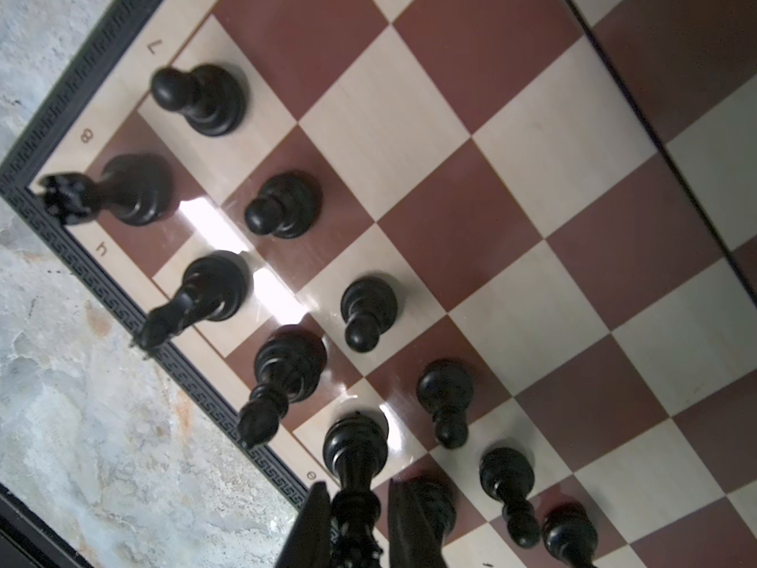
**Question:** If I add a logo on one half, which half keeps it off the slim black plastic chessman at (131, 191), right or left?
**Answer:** right

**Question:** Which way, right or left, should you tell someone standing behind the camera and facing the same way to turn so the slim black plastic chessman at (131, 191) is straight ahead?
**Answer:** left

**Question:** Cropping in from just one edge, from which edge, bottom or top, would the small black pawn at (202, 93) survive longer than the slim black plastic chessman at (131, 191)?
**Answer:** bottom

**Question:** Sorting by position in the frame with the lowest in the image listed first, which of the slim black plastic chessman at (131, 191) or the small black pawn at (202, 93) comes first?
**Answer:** the slim black plastic chessman

